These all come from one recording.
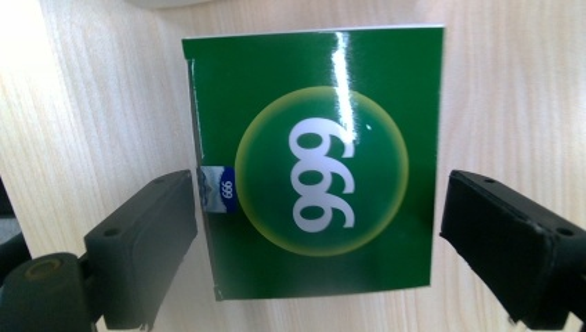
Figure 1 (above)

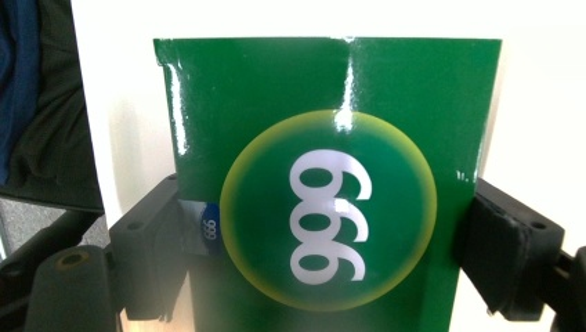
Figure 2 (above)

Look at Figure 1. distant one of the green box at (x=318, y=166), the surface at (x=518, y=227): green box at (x=318, y=166)
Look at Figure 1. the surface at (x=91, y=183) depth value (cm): 17.0
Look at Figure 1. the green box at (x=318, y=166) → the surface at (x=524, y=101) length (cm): 13.6
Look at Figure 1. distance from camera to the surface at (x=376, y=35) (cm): 8.2
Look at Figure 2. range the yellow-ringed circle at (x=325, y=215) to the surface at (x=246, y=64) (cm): 4.0
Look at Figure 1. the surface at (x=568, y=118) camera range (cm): 15.8
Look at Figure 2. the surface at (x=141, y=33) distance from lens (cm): 23.9
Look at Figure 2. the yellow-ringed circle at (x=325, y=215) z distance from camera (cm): 7.5
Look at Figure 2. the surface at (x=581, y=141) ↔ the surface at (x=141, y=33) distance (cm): 37.5
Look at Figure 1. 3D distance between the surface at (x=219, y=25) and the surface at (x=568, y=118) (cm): 18.9
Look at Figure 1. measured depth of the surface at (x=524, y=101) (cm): 15.7
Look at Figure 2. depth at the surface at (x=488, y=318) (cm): 30.6
